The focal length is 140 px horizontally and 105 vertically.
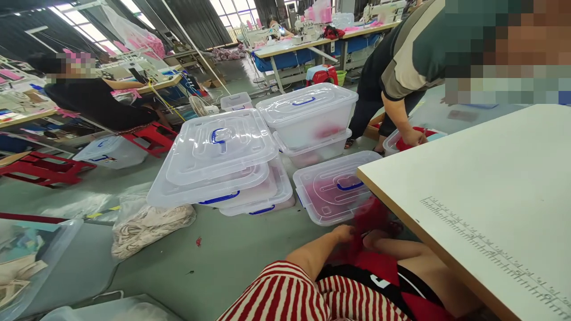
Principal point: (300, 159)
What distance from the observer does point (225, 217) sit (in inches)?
42.68

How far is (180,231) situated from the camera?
1.058 meters

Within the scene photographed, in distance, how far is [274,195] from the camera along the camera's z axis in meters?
0.754

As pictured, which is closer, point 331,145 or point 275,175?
point 275,175

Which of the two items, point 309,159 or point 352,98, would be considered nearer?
point 352,98

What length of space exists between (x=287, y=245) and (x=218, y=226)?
617 millimetres

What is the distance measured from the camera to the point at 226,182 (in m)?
0.477

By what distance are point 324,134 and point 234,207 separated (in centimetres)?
80.5

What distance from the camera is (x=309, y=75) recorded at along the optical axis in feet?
6.017

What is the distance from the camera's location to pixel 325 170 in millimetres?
829

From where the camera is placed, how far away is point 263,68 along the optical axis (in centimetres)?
222.7

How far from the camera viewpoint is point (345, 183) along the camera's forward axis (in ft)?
2.527

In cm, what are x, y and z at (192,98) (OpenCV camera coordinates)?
(-118.9, -88.5, 155.6)

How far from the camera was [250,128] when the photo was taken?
667 mm

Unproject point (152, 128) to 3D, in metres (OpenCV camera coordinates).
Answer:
(-1.642, -0.448, 1.566)

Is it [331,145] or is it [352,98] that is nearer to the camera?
[352,98]

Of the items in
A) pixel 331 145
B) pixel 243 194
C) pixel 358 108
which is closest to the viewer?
pixel 243 194

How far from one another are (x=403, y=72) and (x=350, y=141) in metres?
0.984

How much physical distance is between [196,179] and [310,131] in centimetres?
68.8

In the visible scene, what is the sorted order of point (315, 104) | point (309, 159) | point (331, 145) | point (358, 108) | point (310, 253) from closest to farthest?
point (310, 253)
point (315, 104)
point (358, 108)
point (331, 145)
point (309, 159)

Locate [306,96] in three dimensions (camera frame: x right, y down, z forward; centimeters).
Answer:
(3.4, -51.8, 87.9)

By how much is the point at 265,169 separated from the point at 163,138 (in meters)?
2.022

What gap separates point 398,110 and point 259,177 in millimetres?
638
